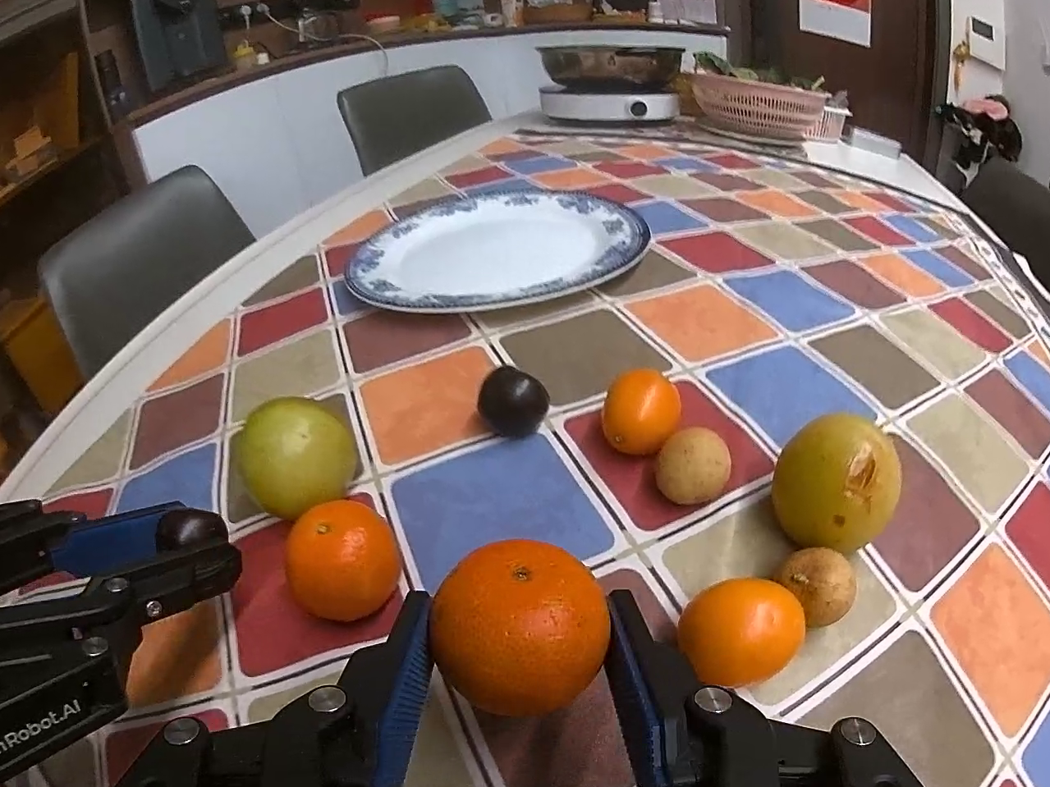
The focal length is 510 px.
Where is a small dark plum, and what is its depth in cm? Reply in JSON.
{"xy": [512, 397], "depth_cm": 19.8}
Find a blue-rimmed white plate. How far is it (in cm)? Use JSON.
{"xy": [494, 249], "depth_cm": 33.7}
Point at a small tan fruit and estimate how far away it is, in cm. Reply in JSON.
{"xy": [818, 575], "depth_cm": 12.8}
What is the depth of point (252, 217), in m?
0.891
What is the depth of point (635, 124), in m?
0.668
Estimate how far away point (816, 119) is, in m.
0.536
